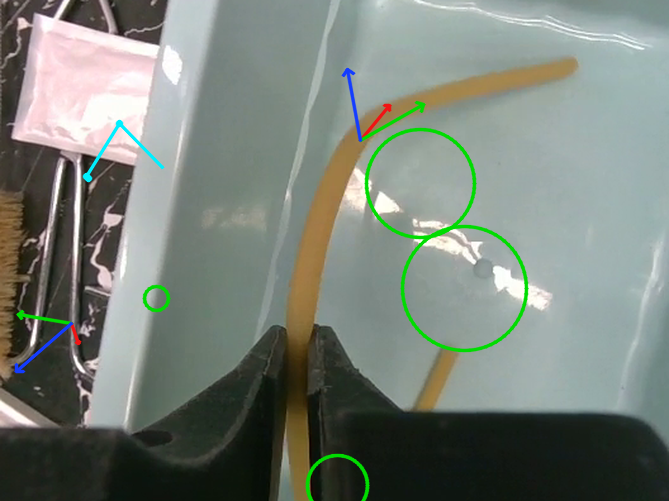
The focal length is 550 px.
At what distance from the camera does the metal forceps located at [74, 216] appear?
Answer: ~0.272 m
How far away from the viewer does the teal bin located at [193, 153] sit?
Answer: ~0.125 m
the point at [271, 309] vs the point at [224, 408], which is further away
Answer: the point at [271, 309]
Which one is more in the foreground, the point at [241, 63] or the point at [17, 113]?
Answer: the point at [241, 63]
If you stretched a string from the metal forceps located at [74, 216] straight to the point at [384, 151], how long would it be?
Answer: ~0.157 m
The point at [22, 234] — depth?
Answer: ~0.271 m
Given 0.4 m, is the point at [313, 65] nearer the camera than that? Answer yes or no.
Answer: yes
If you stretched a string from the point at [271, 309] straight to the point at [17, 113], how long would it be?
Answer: ~0.154 m
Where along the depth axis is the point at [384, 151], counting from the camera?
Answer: ~0.256 m
